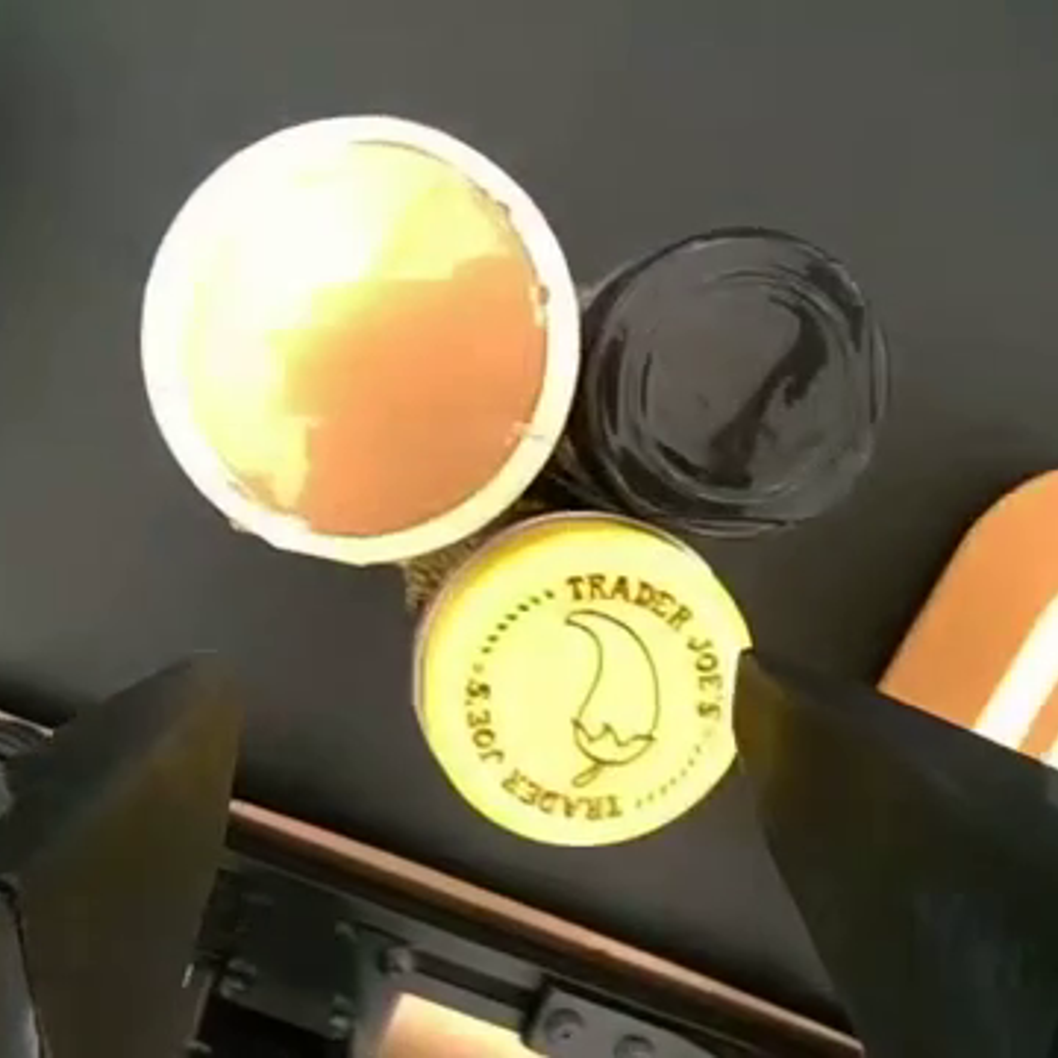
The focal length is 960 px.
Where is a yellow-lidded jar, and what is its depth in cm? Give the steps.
Pixel: (580, 645)
Endpoints: (583, 515), (583, 844)
Size in the image = 844 - 515 = 329 px
Actual size ≈ 5.1 cm
Distance from the camera = focal length * actual size / size in the image = 960 * 5.1 / 329 = 14.9 cm
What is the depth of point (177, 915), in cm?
8.7
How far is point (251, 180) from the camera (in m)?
0.13
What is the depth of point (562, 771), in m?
0.14
